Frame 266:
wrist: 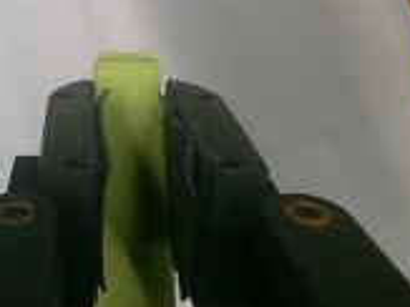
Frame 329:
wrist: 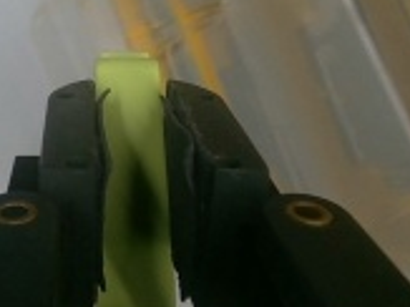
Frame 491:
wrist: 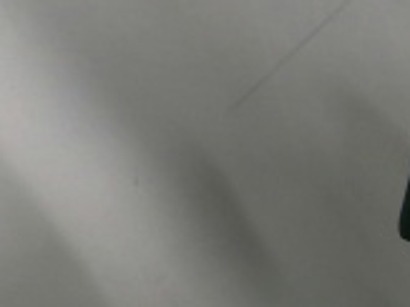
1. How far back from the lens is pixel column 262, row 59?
Close to 14.5cm.
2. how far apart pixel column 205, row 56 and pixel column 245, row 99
About 1.5cm apart.
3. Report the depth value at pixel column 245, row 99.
Pixel column 245, row 99 sits about 14.2cm away.
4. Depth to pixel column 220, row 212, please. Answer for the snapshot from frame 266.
Pixel column 220, row 212 sits about 8.1cm away.
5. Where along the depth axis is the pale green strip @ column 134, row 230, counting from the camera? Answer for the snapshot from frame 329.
It's 10.0cm away.
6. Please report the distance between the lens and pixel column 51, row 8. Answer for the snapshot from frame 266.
31.4cm.
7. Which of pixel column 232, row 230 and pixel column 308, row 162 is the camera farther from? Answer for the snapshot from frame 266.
The more distant is pixel column 308, row 162.
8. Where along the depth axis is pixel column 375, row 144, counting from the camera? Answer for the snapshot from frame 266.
It's roughly 34.9cm from the lens.
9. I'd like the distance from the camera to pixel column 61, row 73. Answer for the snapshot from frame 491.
That's 13.5cm.
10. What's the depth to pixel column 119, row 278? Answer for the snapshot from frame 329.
Approximately 10.0cm.
